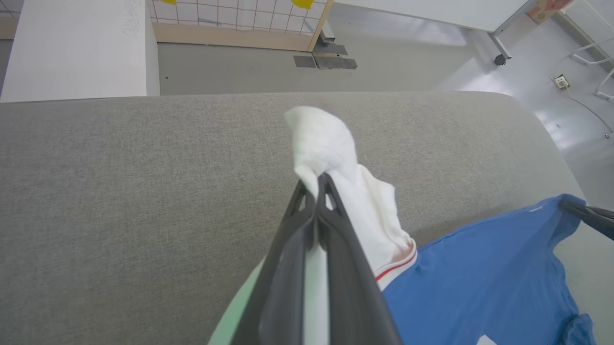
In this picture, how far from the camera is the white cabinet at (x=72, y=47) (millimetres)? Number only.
415

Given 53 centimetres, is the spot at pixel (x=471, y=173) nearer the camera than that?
Yes

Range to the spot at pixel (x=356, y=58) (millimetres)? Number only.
912

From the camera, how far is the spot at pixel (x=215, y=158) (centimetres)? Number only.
21

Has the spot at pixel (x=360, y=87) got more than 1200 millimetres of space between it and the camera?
No

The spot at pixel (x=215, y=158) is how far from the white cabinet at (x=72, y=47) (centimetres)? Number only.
47

